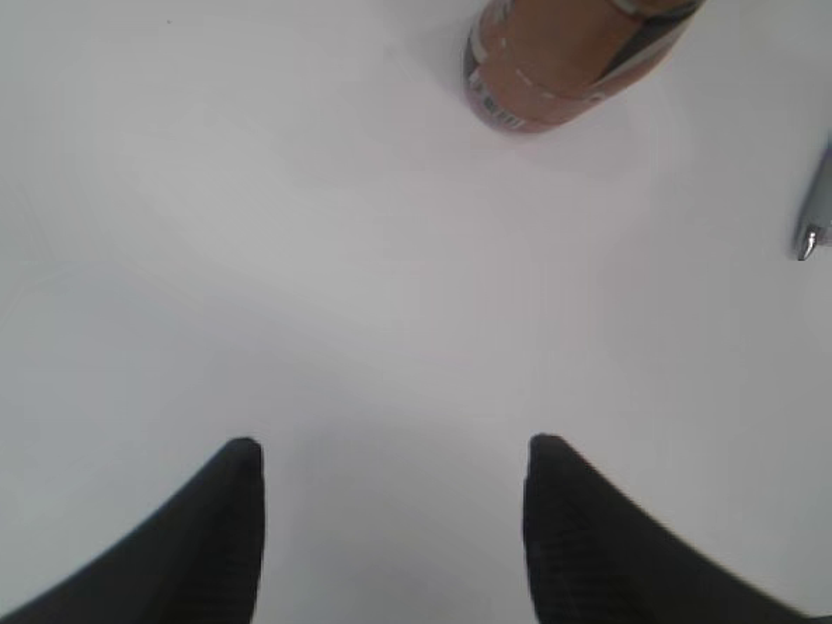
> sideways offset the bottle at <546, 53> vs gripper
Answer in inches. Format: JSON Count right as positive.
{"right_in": 1.9}
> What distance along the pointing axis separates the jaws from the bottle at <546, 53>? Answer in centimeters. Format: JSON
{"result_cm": 13.6}
